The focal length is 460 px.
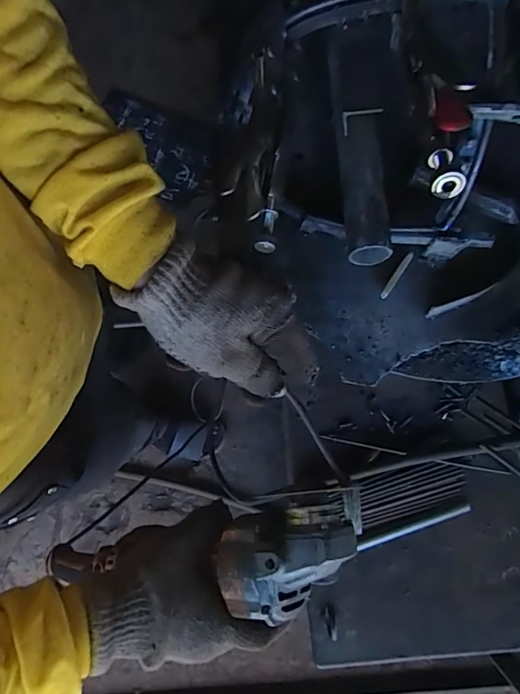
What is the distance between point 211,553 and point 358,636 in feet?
1.200

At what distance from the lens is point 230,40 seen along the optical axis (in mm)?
1438

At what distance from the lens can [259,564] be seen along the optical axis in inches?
12.76

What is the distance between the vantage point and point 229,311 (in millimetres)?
274

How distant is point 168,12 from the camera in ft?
4.769

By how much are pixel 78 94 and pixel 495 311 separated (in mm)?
337

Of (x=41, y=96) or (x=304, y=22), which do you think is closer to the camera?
(x=41, y=96)

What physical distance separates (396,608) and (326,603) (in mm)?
94

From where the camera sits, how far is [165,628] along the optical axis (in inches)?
12.83

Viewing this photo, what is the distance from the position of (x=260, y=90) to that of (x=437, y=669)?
1223mm

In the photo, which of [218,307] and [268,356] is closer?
[218,307]

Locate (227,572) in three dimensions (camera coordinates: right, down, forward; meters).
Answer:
(-0.023, 0.164, 0.335)

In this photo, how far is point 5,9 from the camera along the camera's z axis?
0.731 ft

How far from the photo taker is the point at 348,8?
12.09 inches

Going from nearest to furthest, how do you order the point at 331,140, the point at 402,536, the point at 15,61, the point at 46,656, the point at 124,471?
the point at 15,61 → the point at 46,656 → the point at 331,140 → the point at 402,536 → the point at 124,471

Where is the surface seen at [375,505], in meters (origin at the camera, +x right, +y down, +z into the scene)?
(0.157, 0.216, 0.626)

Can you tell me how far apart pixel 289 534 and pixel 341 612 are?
36.0 cm

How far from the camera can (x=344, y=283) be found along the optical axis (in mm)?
374

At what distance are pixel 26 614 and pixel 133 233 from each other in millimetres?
257

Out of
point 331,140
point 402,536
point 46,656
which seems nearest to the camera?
point 46,656

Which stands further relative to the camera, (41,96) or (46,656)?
(46,656)

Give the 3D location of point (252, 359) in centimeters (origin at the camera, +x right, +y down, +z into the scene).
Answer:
(-0.5, 0.8, 29.5)

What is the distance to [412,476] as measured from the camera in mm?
635
